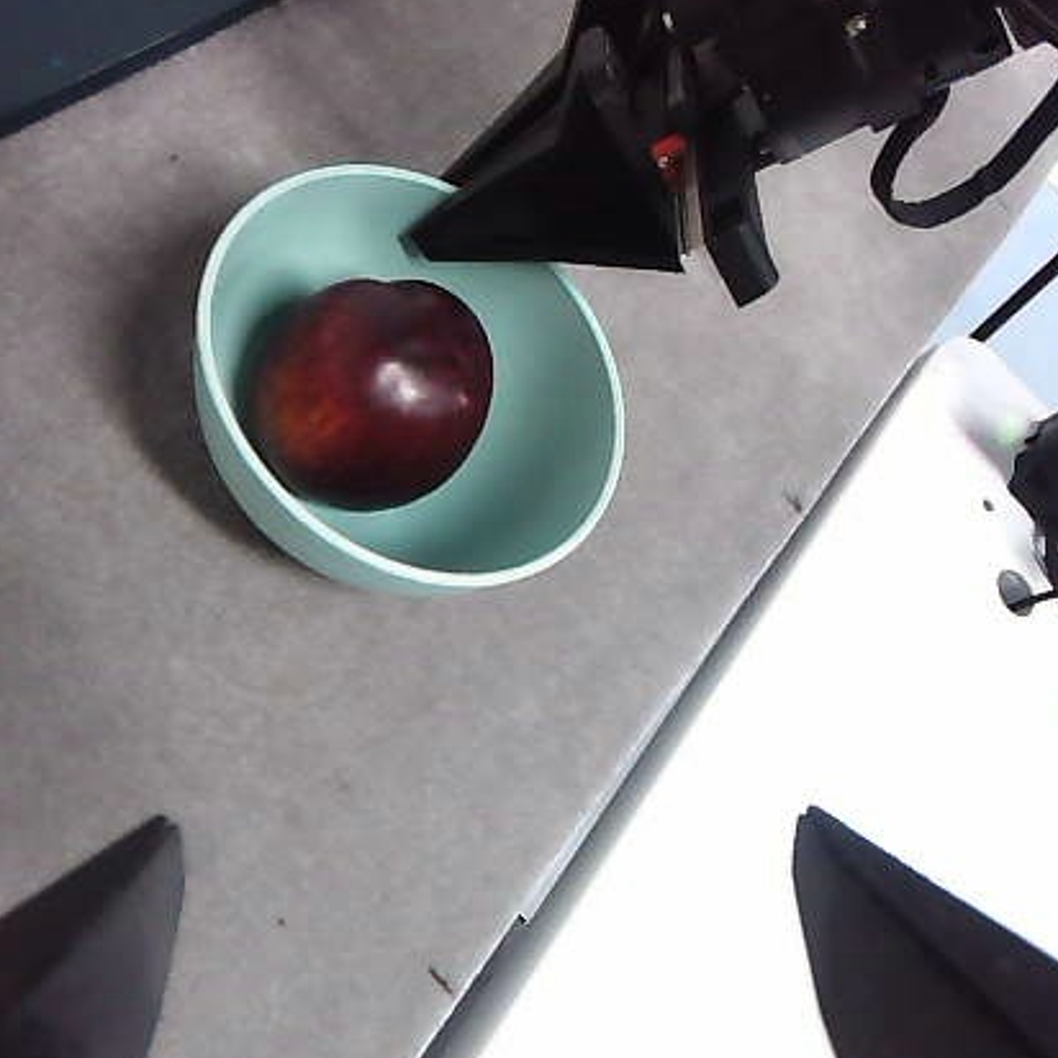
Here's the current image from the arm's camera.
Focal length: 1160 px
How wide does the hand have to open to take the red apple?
About 6.4cm.
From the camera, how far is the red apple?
About 29.0cm.
